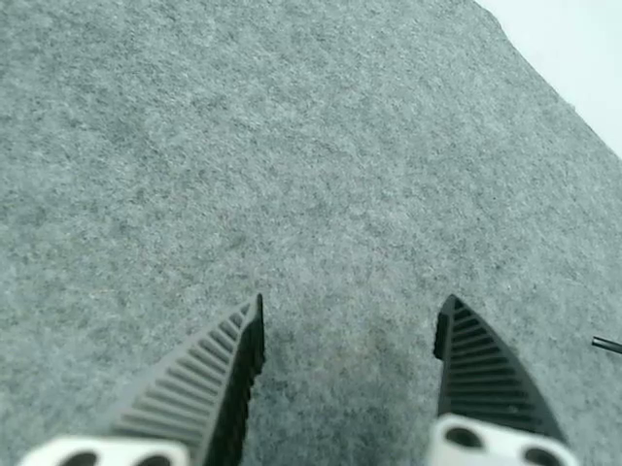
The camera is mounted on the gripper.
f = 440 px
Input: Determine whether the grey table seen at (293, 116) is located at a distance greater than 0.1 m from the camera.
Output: Yes.
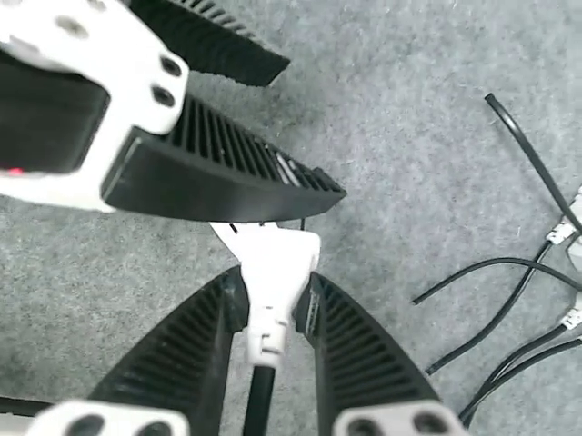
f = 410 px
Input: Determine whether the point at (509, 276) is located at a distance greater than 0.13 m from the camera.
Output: Yes.
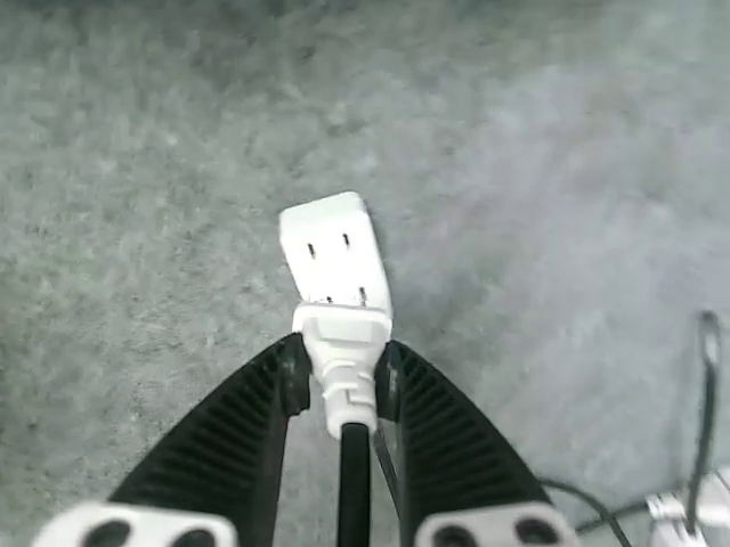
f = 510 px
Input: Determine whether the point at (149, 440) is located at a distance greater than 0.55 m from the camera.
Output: No.
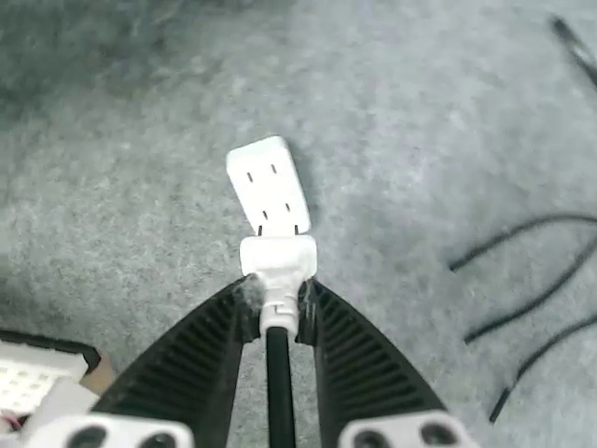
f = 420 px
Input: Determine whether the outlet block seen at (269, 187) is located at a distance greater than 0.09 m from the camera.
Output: Yes.
